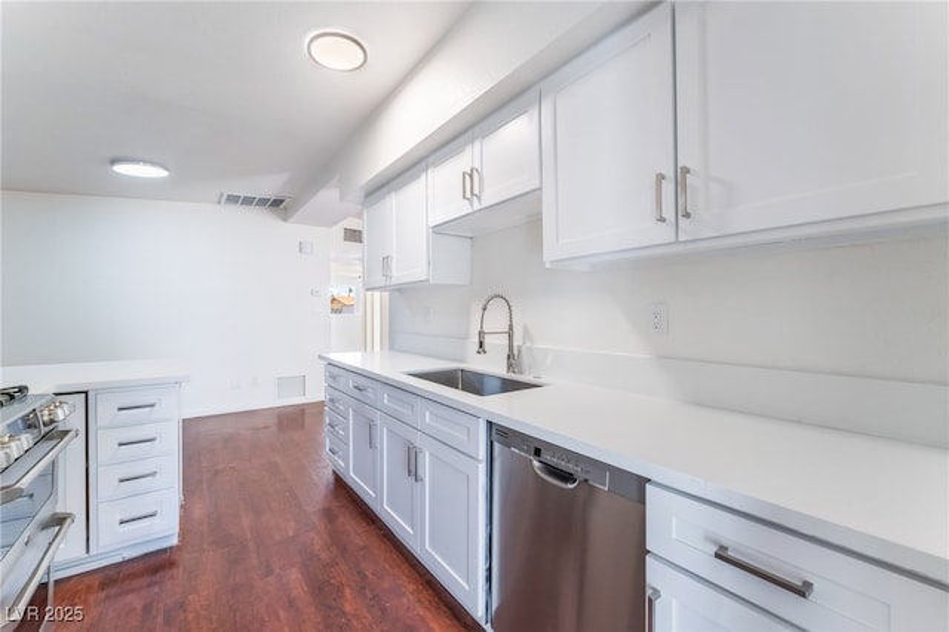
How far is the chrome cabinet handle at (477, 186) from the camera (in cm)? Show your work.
Edges: (475, 167), (478, 201)
Physical size ≈ 15.9 cm
Size in the image = √((478 − 475)² + (201 − 167)²) = 34 px
Focal length ≈ 420 px
Depth = focal length × physical size ÷ size in the image = 420 × 15.9 ÷ 34 = 196.4 cm
